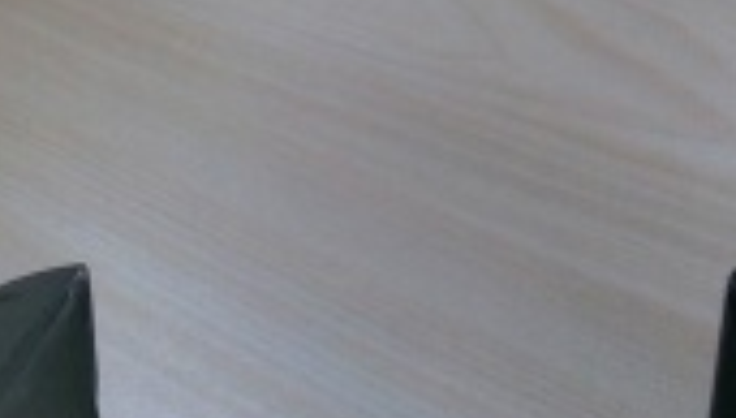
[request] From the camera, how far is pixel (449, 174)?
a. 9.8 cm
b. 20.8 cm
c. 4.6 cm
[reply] b. 20.8 cm
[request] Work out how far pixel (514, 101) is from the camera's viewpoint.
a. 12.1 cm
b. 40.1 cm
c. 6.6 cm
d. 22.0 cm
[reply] d. 22.0 cm
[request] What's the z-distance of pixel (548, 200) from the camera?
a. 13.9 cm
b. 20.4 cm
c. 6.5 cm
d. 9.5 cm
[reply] b. 20.4 cm
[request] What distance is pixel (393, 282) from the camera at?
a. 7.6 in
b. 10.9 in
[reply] a. 7.6 in
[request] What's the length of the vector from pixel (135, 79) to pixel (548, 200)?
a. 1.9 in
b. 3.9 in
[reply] b. 3.9 in
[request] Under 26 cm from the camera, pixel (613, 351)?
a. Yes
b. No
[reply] a. Yes
